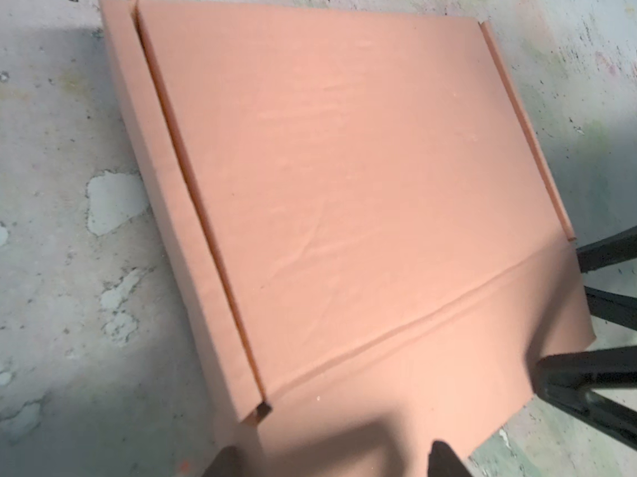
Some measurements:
What's the approach-axis offset to the orange box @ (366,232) from the fingertips? Use meters. Tell me briefly. About 0.041 m along the axis.
pointing at the orange box: required horizontal and vertical move
Use meters. Answer in a sentence. You'd go 0.012 m to the right and 0.040 m up.
